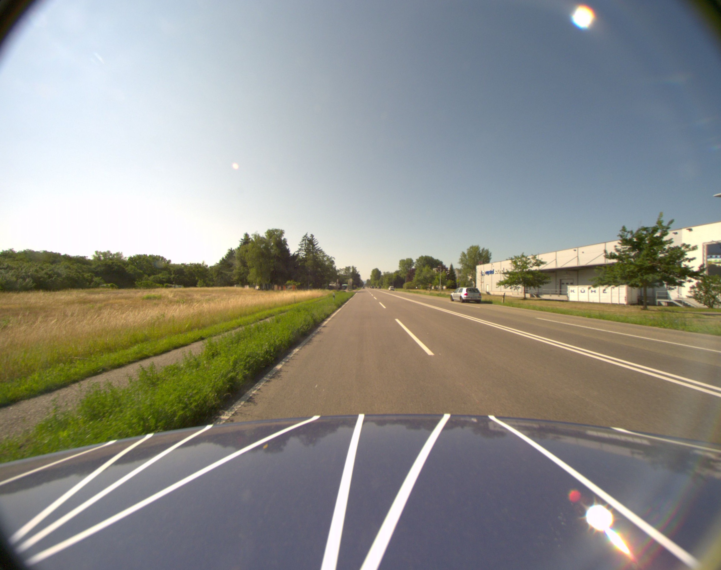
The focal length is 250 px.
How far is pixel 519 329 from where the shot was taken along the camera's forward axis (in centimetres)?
908

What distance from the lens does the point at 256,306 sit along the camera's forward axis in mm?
16233

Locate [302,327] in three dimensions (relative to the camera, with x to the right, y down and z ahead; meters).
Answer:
(-1.96, 1.30, 8.38)

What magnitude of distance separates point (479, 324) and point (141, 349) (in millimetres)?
10952

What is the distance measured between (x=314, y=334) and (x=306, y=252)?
63105 mm

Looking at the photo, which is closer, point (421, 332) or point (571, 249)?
point (421, 332)

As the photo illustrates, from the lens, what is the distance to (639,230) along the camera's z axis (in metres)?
18.2

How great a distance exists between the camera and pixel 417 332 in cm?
877

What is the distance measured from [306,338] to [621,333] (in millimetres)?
10666

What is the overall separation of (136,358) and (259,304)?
10318mm

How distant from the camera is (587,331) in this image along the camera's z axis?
887cm

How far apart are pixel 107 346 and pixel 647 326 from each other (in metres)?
18.3

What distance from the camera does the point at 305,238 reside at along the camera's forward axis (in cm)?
6862

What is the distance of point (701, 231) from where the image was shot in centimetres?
2826

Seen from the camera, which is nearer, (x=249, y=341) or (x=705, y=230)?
(x=249, y=341)

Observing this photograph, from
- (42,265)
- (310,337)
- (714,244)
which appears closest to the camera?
(310,337)

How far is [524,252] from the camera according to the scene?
3062 cm

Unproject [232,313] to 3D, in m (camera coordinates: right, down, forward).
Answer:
(-6.60, 1.30, 12.94)

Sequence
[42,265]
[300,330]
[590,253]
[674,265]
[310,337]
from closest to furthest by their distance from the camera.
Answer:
[300,330], [310,337], [674,265], [590,253], [42,265]

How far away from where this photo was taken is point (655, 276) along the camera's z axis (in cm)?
1671

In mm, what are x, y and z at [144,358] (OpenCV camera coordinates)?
(-5405, 1743, 6293)

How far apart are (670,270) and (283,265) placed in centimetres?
6807

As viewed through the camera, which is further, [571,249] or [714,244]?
[571,249]
